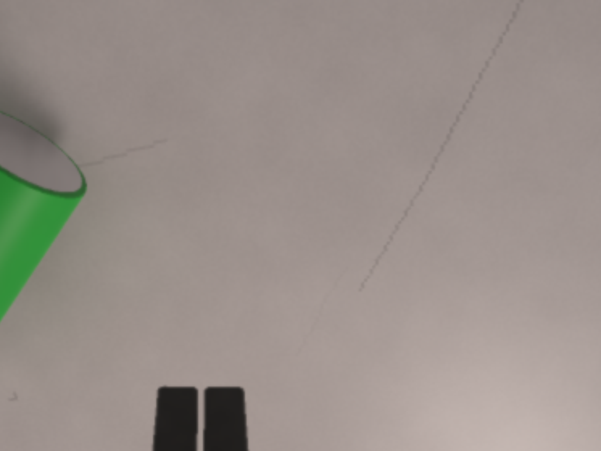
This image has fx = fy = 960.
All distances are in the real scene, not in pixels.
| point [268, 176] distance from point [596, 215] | 64 mm. |
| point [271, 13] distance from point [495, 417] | 98 mm. |
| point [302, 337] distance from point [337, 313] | 9 mm. |
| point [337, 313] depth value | 192 mm. |
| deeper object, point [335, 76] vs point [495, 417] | Point [495, 417]. |
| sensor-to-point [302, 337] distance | 193 mm. |
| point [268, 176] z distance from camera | 179 mm. |
